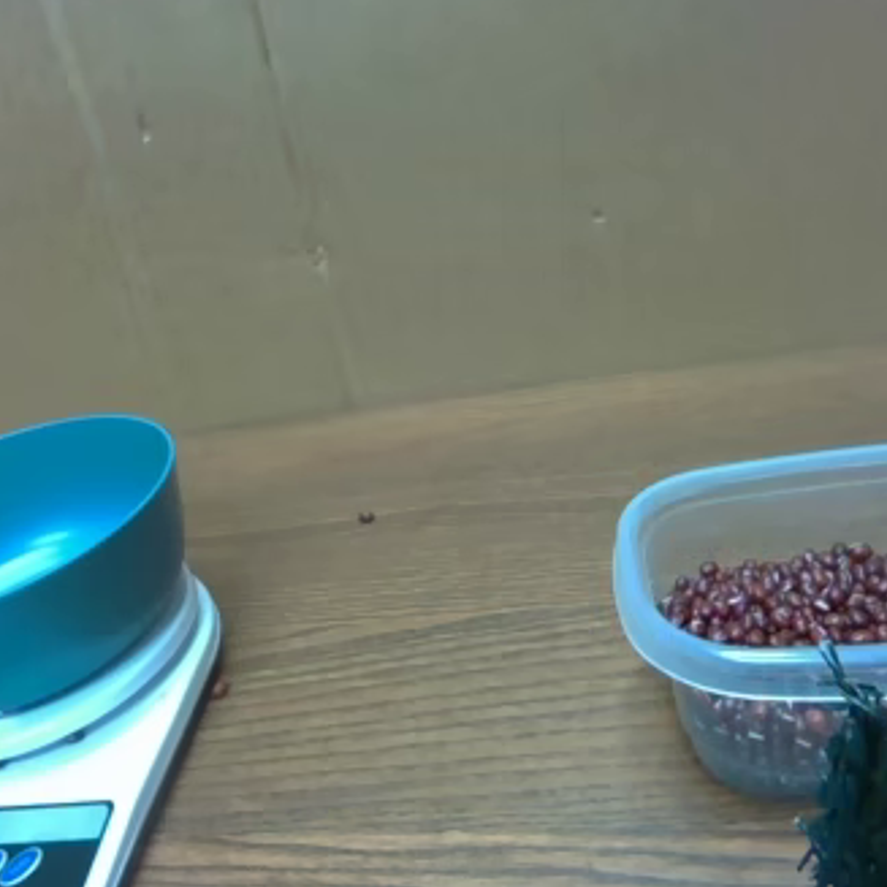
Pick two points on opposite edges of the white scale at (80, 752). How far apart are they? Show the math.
Physical size ≈ 7.1 cm
Opposite edges: (3, 717), (165, 786)
Size in the image = √((165 − 3)² + (786 − 717)²) = 176 px
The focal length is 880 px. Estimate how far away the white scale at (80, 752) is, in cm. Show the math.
Distance from the camera = focal length × physical size / size in the image = 880 × 7.1 / 176 = 35.5 cm
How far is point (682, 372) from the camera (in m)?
0.598
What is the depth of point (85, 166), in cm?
61.3
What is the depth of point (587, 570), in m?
0.424
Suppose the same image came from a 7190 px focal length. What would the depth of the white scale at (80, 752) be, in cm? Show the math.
Distance from the camera = focal length × physical size / size in the image = 7190 × 7.1 / 176 = 290.1 cm
